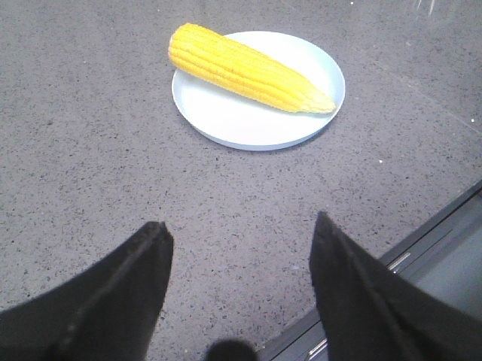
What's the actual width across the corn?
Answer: approx. 46 mm
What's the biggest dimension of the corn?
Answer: approx. 178 mm
